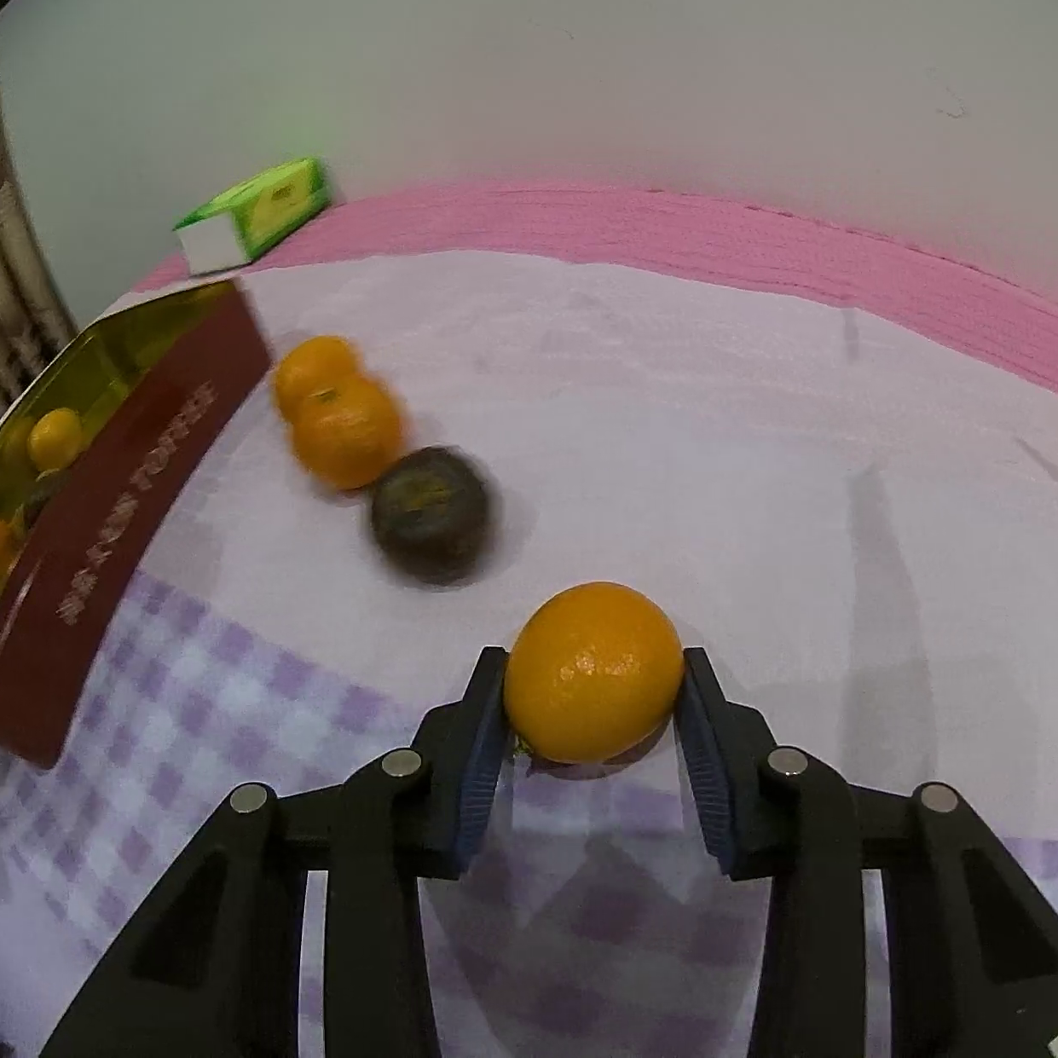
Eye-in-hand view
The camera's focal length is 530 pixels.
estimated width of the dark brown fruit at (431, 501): 0.03 meters
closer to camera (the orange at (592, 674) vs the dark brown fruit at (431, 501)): the orange
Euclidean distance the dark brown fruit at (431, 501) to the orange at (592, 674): 0.07 meters
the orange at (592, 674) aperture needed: 0.04 meters
